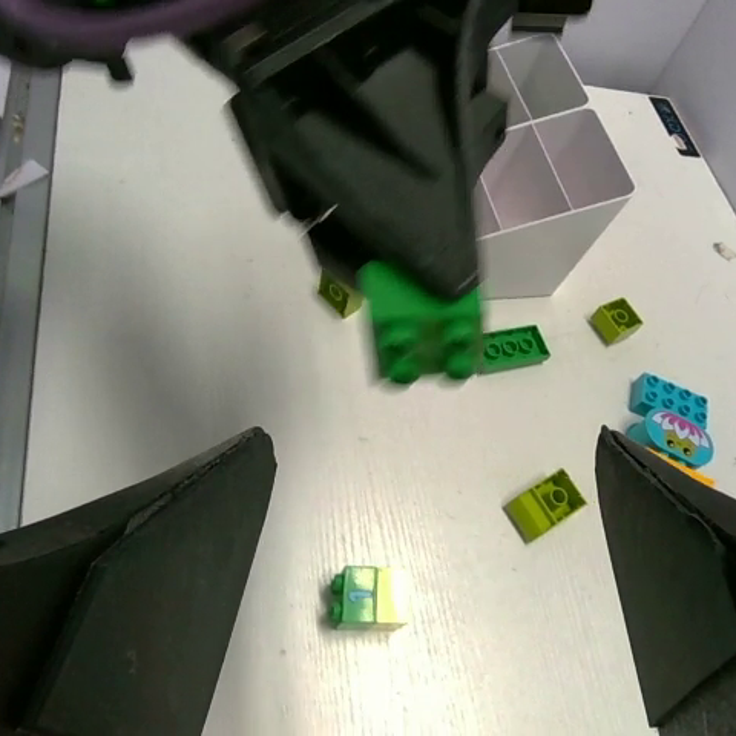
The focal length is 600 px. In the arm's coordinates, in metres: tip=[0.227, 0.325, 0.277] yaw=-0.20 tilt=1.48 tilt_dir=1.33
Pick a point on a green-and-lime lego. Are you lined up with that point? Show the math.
Green-and-lime lego: at (425, 336)
Spot straight below the gripper: (302, 632)
Error right in the picture ≈ -0.003 m
Error up in the picture ≈ 0.033 m
Picture right, in the arm's axes = (cos(yaw), sin(yaw)) = (cos(-0.20), sin(-0.20)) = (0.980, -0.199)
Picture up, in the arm's axes = (-sin(yaw), cos(yaw)) = (0.199, 0.980)
Move = error right * picture right + error up * picture up = -0.003 * (0.980, -0.199) + 0.033 * (0.199, 0.980) = (0.004, 0.033) m
New position = tip + move = (0.227, 0.325) + (0.004, 0.033) = (0.231, 0.358) m
Distance to move = sqrt(0.004^2 + 0.033^2) = 0.033 m
Lined up (within 0.02 m)? 0.033 >= 0.02, so no
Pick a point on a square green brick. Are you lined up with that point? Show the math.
Square green brick: at (617, 321)
Spot straight below the gripper: (302, 632)
Error right in the picture ≈ 0.236 m
Error up in the picture ≈ 0.271 m
Picture right, in the arm's axes = (cos(yaw), sin(yaw)) = (cos(-0.20), sin(-0.20)) = (0.980, -0.199)
Picture up, in the arm's axes = (-sin(yaw), cos(yaw)) = (0.199, 0.980)
Move = error right * picture right + error up * picture up = 0.236 * (0.980, -0.199) + 0.271 * (0.199, 0.980) = (0.285, 0.219) m
New position = tip + move = (0.227, 0.325) + (0.285, 0.219) = (0.512, 0.544) m
Distance to move = sqrt(0.285^2 + 0.219^2) = 0.359 m
Lined up (within 0.02 m)? 0.359 >= 0.02, so no
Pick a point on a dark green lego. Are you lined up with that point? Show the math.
Dark green lego: at (508, 348)
Spot straight below the gripper: (302, 632)
Error right in the picture ≈ 0.134 m
Error up in the picture ≈ 0.226 m
Picture right, in the arm's axes = (cos(yaw), sin(yaw)) = (cos(-0.20), sin(-0.20)) = (0.980, -0.199)
Picture up, in the arm's axes = (-sin(yaw), cos(yaw)) = (0.199, 0.980)
Move = error right * picture right + error up * picture up = 0.134 * (0.980, -0.199) + 0.226 * (0.199, 0.980) = (0.176, 0.195) m
New position = tip + move = (0.227, 0.325) + (0.176, 0.195) = (0.403, 0.520) m
Distance to move = sqrt(0.176^2 + 0.195^2) = 0.263 m
Lined up (within 0.02 m)? 0.263 >= 0.02, so no
